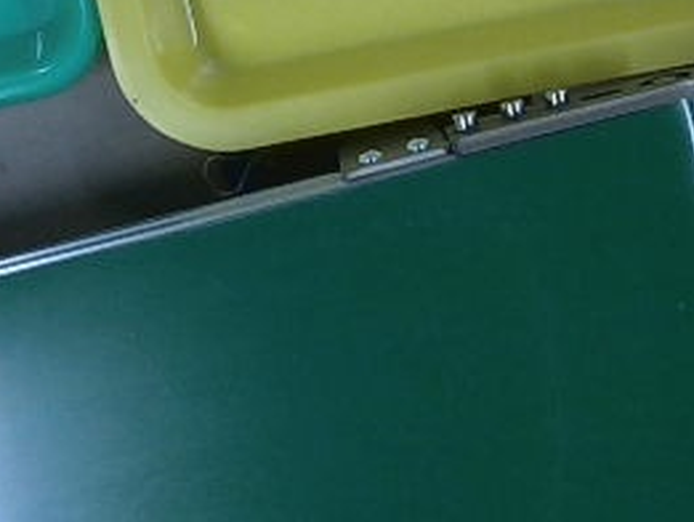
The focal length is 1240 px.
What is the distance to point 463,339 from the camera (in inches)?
15.06

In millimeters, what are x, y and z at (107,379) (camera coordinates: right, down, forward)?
(-73, 36, 386)

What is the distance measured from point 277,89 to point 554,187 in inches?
3.94

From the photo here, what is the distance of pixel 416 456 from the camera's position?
392 millimetres

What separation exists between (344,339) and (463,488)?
6.2cm

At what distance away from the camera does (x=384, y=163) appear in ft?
1.22

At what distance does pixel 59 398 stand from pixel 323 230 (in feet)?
0.31

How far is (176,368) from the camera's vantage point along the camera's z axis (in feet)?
1.26

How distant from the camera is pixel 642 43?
398 millimetres

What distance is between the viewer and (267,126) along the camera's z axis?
40.4cm

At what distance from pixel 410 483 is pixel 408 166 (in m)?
0.10

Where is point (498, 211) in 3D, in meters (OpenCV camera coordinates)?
(0.046, -0.015, 0.372)

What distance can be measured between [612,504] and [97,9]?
0.750ft

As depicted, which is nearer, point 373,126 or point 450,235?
point 450,235

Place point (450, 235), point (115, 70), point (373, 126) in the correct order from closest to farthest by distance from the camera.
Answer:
point (450, 235) → point (115, 70) → point (373, 126)

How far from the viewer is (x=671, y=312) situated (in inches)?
14.99

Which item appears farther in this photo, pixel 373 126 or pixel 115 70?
pixel 373 126

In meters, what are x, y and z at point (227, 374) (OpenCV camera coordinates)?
(-0.036, 0.034, 0.385)

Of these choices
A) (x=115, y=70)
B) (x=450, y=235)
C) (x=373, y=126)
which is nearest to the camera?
(x=450, y=235)

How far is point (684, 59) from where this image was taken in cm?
40.0

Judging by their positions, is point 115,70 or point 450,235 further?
point 115,70

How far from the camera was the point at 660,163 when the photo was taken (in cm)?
36.9

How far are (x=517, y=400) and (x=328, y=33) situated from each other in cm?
14.0
